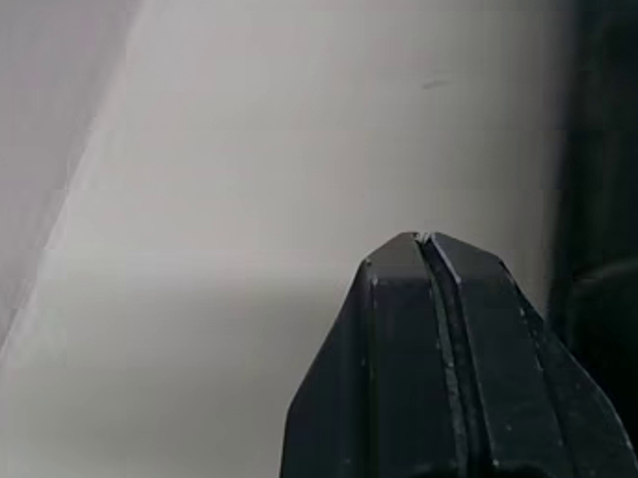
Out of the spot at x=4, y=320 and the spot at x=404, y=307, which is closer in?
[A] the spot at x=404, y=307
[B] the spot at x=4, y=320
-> [A] the spot at x=404, y=307
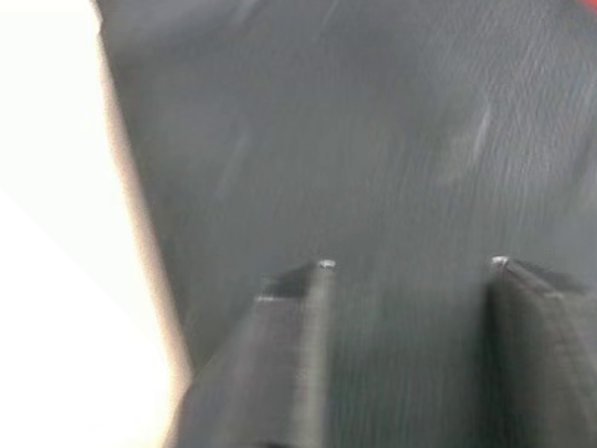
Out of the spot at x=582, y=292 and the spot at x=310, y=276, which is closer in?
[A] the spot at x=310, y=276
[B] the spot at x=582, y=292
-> [B] the spot at x=582, y=292
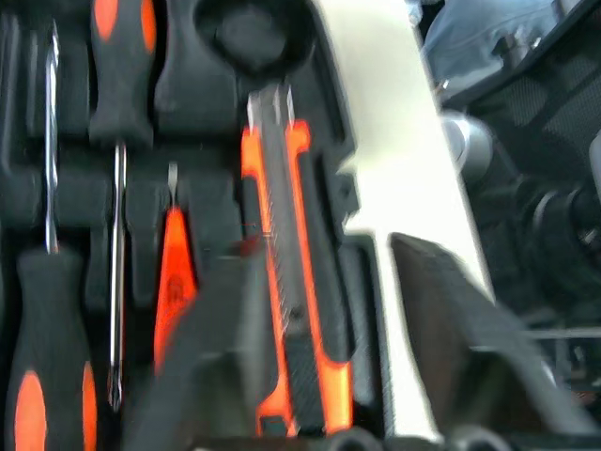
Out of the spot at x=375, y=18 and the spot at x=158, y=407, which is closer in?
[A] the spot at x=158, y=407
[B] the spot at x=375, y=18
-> [A] the spot at x=158, y=407
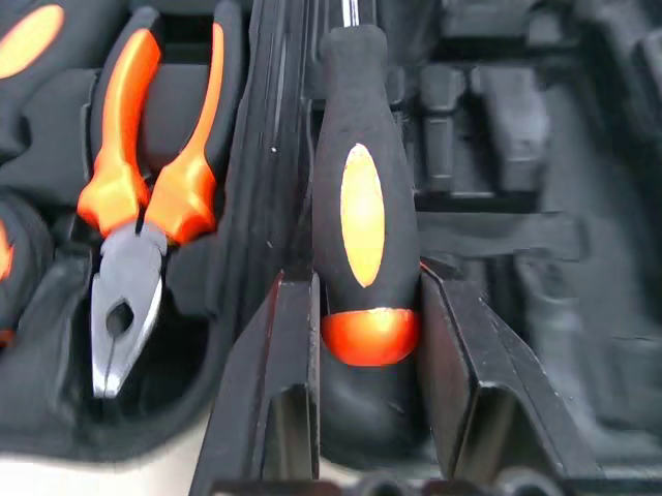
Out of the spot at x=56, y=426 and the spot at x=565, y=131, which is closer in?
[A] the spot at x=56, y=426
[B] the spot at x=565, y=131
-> [A] the spot at x=56, y=426
